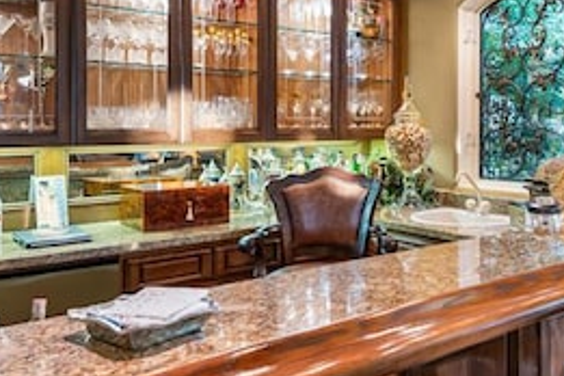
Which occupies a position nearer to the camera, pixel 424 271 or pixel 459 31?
pixel 424 271

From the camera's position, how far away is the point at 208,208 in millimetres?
3543

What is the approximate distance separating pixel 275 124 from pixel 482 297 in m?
2.62

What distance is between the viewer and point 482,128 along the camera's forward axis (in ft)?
13.8

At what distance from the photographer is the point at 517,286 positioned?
1.54 meters

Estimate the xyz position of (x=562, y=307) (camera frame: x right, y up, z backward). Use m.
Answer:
(0.69, -0.29, -1.53)

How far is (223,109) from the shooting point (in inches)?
150

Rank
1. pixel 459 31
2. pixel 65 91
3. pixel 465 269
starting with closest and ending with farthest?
1. pixel 465 269
2. pixel 65 91
3. pixel 459 31

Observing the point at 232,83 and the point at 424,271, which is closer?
the point at 424,271

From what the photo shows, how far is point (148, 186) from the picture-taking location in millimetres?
3537

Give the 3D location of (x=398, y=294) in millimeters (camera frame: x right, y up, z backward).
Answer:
(271, -239, -1456)

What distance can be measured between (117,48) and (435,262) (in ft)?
7.49

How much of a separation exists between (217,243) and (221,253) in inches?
2.7

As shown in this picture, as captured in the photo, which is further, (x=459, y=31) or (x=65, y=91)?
(x=459, y=31)

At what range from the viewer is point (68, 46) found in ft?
10.7

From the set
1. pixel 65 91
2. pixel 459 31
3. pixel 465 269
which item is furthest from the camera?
pixel 459 31

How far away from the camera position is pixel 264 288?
1.60 m

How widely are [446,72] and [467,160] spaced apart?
626 mm

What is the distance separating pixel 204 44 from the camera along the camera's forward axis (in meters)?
3.71

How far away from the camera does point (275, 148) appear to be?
4.30 metres

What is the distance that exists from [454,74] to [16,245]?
2.76 m

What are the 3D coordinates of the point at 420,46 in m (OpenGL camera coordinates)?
(0.99, 1.01, -4.40)

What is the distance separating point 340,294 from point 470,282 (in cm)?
32
